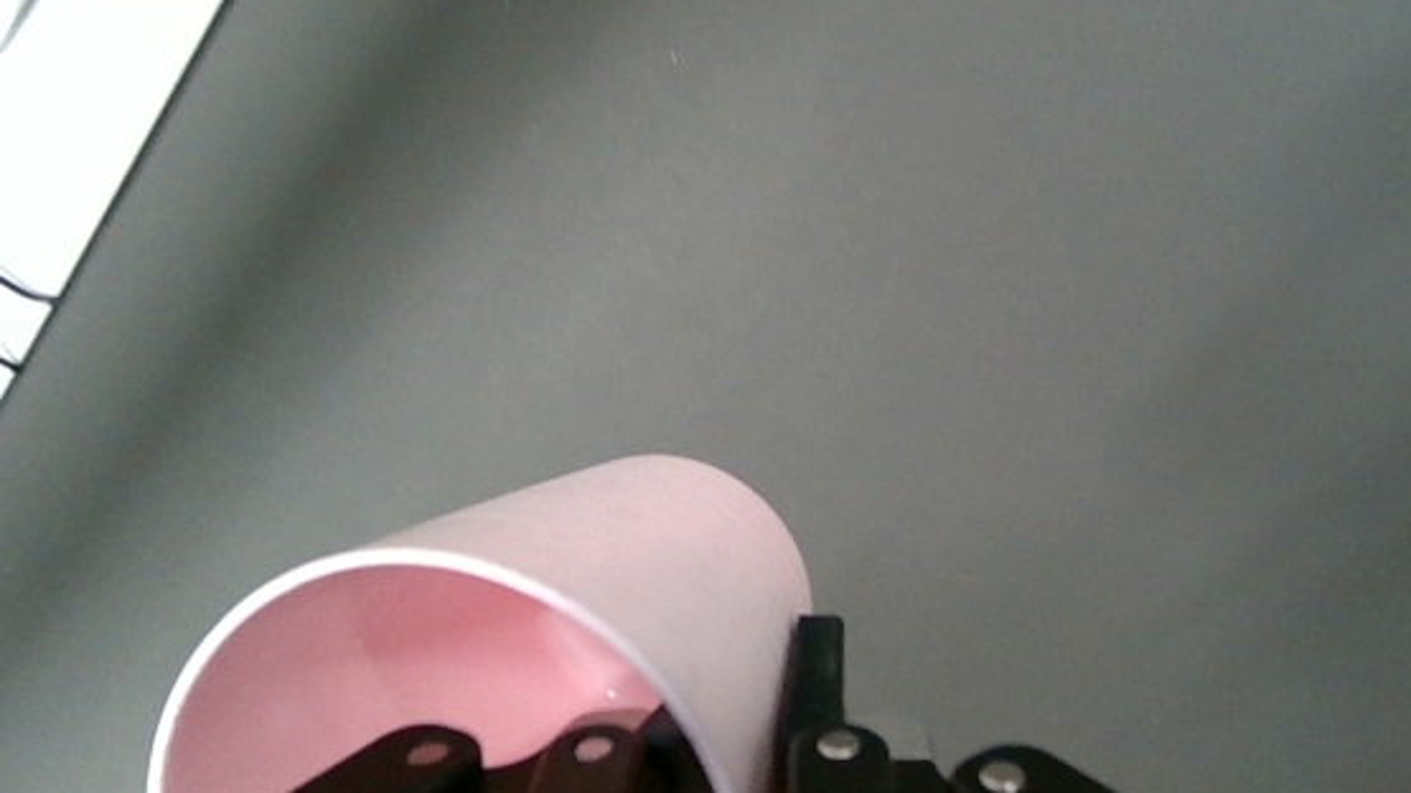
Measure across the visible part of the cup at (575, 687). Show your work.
Physical size ≈ 7.9 cm
Edges: (208, 632), (776, 718)
Size in the image = √((776 - 208)² + (718 - 632)²) = 574 px
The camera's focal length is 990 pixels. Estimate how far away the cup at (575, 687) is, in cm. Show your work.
Distance = focal length × physical size / size in the image = 990 × 7.9 / 574 = 13.6 cm
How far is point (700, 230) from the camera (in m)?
0.582
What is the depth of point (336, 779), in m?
0.108
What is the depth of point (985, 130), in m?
0.528
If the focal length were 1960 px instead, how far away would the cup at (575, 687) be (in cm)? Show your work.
Distance = focal length × physical size / size in the image = 1960 × 7.9 / 574 = 27.0 cm
